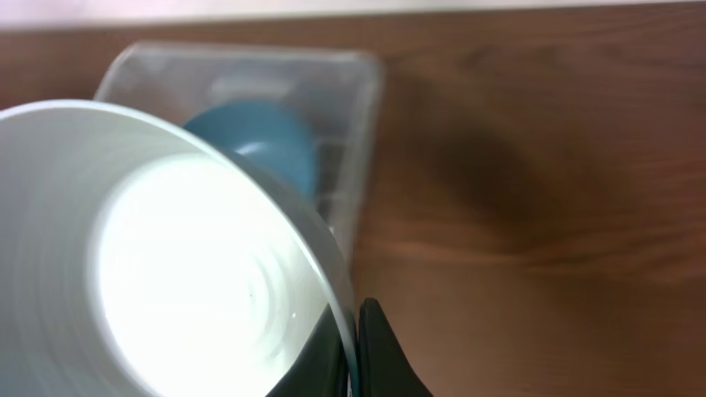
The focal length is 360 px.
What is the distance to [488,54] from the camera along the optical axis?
18.19 inches

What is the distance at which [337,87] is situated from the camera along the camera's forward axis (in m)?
0.350

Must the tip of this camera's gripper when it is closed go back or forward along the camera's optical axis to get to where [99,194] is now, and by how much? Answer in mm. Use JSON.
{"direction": "forward", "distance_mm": 31}

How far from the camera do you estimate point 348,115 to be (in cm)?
39.9

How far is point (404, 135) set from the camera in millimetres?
439

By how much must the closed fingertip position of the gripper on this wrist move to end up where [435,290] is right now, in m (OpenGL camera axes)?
(0.088, -0.061, -0.272)

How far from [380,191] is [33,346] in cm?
33.2

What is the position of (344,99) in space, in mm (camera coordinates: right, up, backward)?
(-5, 100, -367)

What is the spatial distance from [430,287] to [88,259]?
0.306 metres

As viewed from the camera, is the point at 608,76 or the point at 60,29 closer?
the point at 608,76

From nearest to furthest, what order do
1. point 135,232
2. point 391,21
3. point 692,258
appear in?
1. point 135,232
2. point 692,258
3. point 391,21

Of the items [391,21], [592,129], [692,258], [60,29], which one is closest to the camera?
[692,258]

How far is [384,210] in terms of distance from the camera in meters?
0.407

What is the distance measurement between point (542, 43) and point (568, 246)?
0.265 meters

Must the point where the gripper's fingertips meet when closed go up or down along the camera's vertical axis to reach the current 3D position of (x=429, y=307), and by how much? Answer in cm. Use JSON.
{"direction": "down", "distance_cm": 7.7}

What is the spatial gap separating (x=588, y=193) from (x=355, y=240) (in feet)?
0.832

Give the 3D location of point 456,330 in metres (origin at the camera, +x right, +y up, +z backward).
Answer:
(0.104, -0.131, -0.350)

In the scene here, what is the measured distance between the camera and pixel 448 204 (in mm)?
398

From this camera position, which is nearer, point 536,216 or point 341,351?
point 341,351

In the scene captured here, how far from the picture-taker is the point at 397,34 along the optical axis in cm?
49.9

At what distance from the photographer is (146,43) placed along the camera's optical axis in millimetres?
574

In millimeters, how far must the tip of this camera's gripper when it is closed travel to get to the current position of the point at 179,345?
75

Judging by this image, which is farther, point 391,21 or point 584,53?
point 391,21

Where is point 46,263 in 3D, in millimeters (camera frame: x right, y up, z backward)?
(-109, -24, -128)

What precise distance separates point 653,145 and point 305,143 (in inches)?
14.80

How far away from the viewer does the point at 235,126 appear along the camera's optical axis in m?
0.384

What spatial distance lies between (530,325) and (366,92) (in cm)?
26.9
